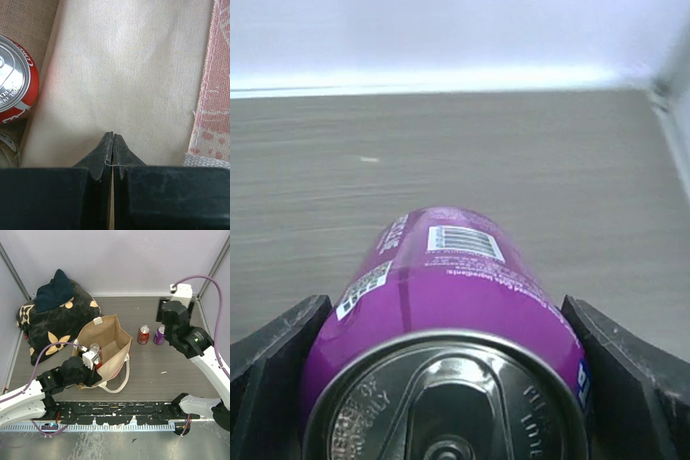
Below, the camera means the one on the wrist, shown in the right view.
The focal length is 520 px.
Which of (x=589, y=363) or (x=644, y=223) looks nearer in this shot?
(x=589, y=363)

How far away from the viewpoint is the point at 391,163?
63.3cm

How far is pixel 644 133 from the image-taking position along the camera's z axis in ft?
2.278

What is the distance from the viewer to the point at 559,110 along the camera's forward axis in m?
0.698

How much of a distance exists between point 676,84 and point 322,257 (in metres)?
0.538

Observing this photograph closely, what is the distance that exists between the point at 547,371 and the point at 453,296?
0.023 meters

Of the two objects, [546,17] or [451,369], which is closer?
[451,369]

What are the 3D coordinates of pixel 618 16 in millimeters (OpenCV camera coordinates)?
(201, -270, 660)

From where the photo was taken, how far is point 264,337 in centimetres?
11.0

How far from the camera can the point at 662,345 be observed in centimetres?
55.2

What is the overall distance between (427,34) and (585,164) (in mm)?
256

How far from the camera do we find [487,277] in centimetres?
10.7

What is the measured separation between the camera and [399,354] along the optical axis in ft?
0.296

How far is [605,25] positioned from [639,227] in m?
0.266

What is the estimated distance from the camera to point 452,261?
11.5 centimetres

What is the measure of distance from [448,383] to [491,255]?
44 millimetres

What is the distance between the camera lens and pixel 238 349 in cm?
10.2

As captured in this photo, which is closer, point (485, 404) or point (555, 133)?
point (485, 404)

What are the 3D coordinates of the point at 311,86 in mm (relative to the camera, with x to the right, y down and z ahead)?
(-194, -187, 677)

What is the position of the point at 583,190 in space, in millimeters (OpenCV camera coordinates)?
(152, -48, 639)

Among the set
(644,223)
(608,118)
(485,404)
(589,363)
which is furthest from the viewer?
(608,118)

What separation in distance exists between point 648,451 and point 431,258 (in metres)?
0.058

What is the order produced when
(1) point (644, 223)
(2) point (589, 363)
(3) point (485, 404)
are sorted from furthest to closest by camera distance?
(1) point (644, 223) > (2) point (589, 363) > (3) point (485, 404)
